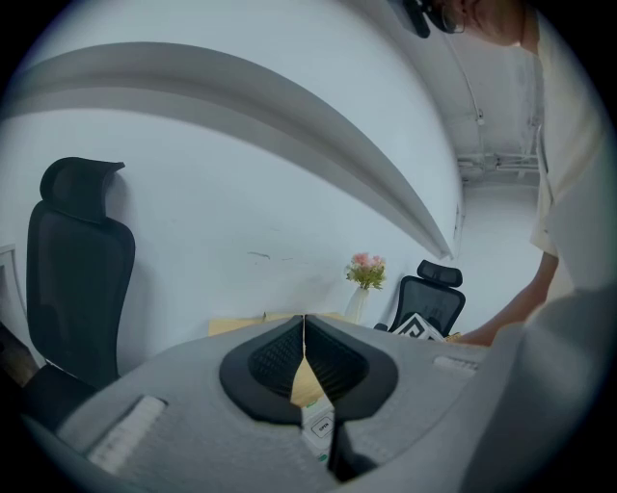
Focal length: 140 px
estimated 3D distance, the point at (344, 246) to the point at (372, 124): 533 millimeters
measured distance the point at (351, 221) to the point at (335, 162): 284 millimeters
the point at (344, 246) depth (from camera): 678 millimeters
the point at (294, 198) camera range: 517 millimeters
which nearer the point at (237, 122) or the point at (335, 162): the point at (237, 122)
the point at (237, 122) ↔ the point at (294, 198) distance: 331 millimeters
